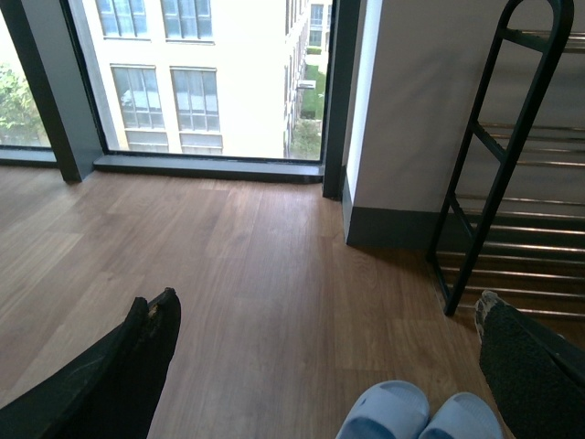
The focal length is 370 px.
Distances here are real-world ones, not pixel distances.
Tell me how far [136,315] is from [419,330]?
2.285ft

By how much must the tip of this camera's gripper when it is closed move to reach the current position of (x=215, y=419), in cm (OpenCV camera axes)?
(-12.7, 27.7, 45.4)

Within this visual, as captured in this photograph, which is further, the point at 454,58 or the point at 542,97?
the point at 454,58

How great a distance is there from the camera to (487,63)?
22.91 inches

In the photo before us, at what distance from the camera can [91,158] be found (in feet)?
4.18

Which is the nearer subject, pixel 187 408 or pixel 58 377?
pixel 58 377

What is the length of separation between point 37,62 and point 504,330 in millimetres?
1305

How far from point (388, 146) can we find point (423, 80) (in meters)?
0.14

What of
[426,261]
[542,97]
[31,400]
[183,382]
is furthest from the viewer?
[426,261]

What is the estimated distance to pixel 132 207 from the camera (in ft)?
3.56

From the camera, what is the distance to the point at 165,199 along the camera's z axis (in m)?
1.12

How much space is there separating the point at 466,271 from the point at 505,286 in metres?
0.23

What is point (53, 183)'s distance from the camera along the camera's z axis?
122.5 cm

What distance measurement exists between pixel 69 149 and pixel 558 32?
1279mm

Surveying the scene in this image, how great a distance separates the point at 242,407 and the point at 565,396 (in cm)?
58.1

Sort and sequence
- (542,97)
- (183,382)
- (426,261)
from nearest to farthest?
(542,97), (183,382), (426,261)

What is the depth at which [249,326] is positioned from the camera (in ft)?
2.31

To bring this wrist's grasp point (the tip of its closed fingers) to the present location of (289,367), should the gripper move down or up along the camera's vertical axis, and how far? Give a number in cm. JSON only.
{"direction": "down", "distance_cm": 22.6}

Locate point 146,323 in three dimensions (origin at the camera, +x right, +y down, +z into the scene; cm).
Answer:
(-3.2, 2.2, 8.1)

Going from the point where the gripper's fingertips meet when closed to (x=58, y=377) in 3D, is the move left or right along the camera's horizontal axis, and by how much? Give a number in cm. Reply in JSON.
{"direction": "left", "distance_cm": 5.2}

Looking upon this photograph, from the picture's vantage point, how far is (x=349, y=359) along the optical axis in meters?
0.64

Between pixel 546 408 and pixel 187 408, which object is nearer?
pixel 546 408

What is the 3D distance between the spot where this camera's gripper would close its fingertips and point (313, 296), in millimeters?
675

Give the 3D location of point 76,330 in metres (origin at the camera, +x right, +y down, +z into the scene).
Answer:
(-0.412, 0.202, 0.691)

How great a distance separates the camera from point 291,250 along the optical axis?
89.5cm

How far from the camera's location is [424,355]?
650 millimetres

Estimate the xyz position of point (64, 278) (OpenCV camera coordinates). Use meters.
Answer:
(-0.514, 0.121, 0.816)
